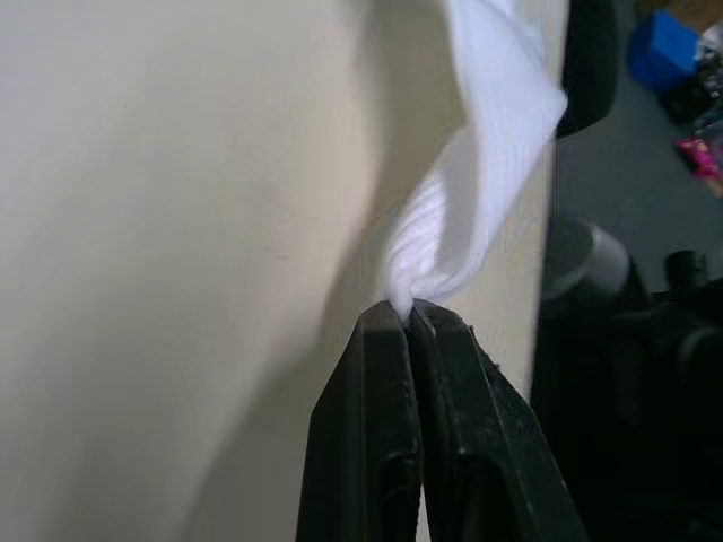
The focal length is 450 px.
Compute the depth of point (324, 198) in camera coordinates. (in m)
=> 0.133 metres.
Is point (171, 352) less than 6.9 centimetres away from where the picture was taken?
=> No.
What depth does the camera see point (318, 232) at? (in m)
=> 0.127 metres.
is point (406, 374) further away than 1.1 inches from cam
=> Yes.
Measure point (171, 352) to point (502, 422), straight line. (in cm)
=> 7.4 centimetres.
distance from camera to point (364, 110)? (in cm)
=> 15.4 centimetres.
